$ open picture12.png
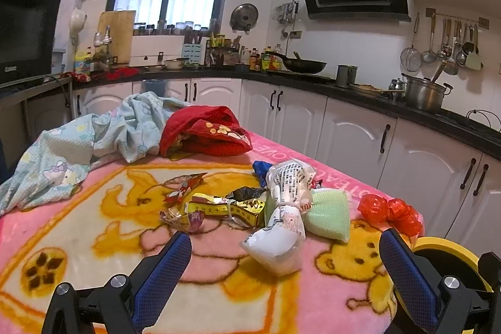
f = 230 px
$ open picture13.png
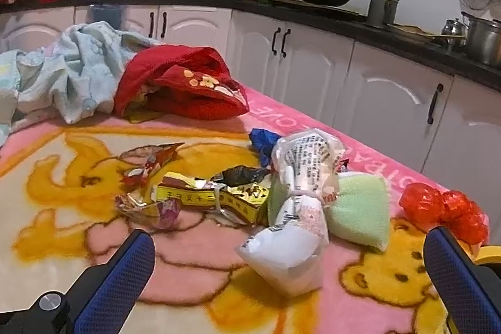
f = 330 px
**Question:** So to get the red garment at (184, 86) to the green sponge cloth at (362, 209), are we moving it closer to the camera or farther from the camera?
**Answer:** closer

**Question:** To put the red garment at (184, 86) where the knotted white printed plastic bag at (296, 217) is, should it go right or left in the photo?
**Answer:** right

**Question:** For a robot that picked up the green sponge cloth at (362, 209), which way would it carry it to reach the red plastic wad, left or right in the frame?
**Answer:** right

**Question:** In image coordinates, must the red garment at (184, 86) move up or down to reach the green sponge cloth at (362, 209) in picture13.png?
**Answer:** down

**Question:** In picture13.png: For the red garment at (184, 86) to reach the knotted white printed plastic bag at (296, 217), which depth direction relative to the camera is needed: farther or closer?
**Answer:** closer

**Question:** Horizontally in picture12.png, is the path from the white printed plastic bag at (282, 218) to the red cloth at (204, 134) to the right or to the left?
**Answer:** left

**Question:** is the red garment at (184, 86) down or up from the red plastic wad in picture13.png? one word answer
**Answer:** up

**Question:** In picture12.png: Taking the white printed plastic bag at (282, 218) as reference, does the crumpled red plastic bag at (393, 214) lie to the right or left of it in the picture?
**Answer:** right

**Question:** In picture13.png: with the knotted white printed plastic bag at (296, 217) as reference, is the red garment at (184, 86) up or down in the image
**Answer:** up

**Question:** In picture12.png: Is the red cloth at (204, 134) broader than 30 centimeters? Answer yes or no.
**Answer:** no

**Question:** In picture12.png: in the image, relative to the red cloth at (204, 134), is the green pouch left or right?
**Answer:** right

